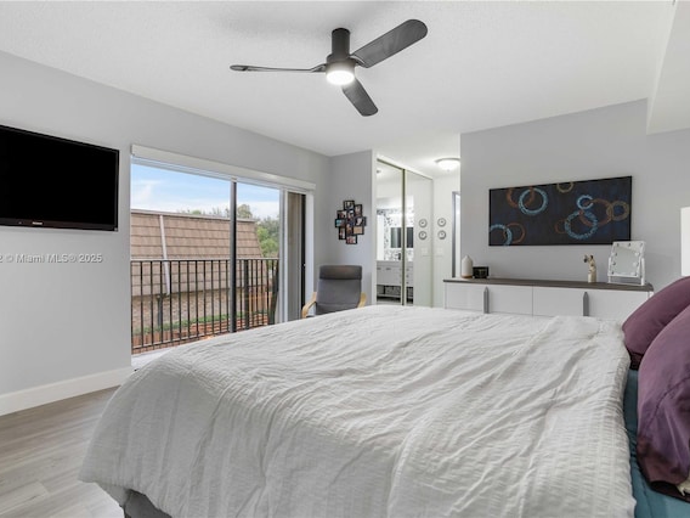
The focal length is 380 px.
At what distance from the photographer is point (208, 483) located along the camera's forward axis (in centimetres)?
105

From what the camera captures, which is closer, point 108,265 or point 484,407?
point 484,407

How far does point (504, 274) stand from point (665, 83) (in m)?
2.12

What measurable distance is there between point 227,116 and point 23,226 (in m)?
2.01

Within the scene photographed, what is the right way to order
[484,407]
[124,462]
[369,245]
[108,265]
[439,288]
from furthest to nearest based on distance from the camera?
[439,288], [369,245], [108,265], [124,462], [484,407]

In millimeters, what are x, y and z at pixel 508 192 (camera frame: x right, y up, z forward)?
(1749, 710, 4099)

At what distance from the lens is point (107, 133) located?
3114 mm

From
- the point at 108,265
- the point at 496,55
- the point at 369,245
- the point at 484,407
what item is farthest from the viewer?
the point at 369,245

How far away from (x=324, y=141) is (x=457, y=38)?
245 centimetres

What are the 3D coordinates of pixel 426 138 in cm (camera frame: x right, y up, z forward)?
(97, 144, 452)

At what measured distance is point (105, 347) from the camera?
10.2ft

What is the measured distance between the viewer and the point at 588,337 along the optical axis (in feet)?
5.47

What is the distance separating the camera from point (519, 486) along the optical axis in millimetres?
669

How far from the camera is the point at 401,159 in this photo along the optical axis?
5.54m

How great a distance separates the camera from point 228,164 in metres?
4.05

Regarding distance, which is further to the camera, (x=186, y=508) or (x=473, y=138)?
(x=473, y=138)

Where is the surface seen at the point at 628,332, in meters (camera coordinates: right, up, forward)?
(1.17, -0.30, 1.59)

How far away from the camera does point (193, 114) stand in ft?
12.3

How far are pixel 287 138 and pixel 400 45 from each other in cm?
269

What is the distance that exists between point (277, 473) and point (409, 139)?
13.9 ft

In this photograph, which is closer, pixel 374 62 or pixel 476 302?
pixel 374 62

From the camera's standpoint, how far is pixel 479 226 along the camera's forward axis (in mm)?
4316

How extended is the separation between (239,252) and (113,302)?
1.59 metres
